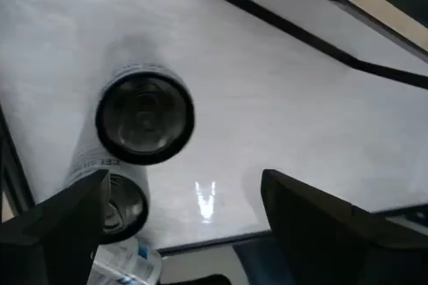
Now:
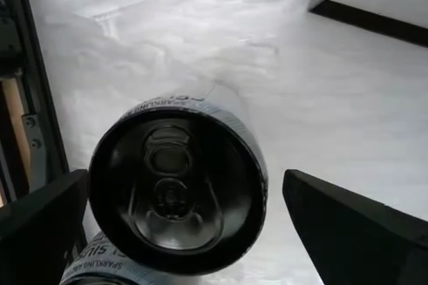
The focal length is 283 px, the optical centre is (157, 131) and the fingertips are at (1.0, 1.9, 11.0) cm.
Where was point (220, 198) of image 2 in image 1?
[170, 120]
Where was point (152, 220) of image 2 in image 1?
[134, 137]
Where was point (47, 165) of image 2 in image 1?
out of view
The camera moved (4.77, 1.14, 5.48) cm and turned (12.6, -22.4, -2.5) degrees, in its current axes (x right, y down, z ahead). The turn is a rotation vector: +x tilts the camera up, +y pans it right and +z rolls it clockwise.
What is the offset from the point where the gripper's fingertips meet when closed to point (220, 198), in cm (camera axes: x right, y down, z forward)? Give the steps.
Match in image 1: (170, 120)
Lens distortion: small
Corrected for the turn = (170, 120) rotated by (-12.6, 22.4, 2.5) degrees = (290, 189)
Parallax in x = 290 - 220 = 70 px
Pixels from centre = 290 - 157 = 133 px
Depth = (focal length * move right - pixels from centre * move ahead) / parallax = (283 * 4.77 - 133 * 5.48) / 70 = (1349.91 - 728.84) / 70 = 621.07 / 70 = 8.9 cm
Right of the camera = (x - centre x) * depth / focal length = (220 - 157) * 8.9 / 283 = 2.0 cm
Down from the camera = (y - centre y) * depth / focal length = (198 - 131) * 8.9 / 283 = 2.1 cm
From the fingertips = (right, down, depth) - fingertips = (2.0, 2.1, 8.9) - (1.0, 1.9, 11.0) = (1.0, 0.2, -2.1) cm
Between the fingers? yes
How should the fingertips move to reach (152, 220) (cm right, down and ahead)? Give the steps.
Match in image 1: (134, 137)
Lens distortion: small
Corrected for the turn = (134, 137) rotated by (-12.6, 22.4, 2.5) degrees = (247, 205)
Parallax in x = 247 - 152 = 95 px
Pixels from centre = 247 - 157 = 90 px
Depth = (focal length * move right - pixels from centre * move ahead) / parallax = (283 * 4.77 - 90 * 5.48) / 95 = (1349.91 - 493.2) / 95 = 856.71 / 95 = 9.0 cm
Right of the camera = (x - centre x) * depth / focal length = (152 - 157) * 9.0 / 283 = -0.2 cm
Down from the camera = (y - centre y) * depth / focal length = (220 - 131) * 9.0 / 283 = 2.8 cm
From the fingertips = (right, down, depth) - fingertips = (-0.2, 2.8, 9.0) - (1.0, 1.9, 11.0) = (-1.2, 0.9, -2.0) cm
Between the fingers? yes
